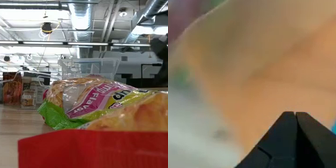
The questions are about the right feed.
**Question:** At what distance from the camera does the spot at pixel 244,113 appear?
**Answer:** 22cm.

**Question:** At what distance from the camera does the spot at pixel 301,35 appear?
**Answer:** 24cm.

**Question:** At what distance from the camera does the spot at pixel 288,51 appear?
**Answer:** 24cm.

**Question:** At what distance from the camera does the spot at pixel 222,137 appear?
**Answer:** 22cm.

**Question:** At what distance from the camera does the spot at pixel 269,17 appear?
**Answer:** 27cm.

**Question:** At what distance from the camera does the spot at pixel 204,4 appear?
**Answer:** 20cm.

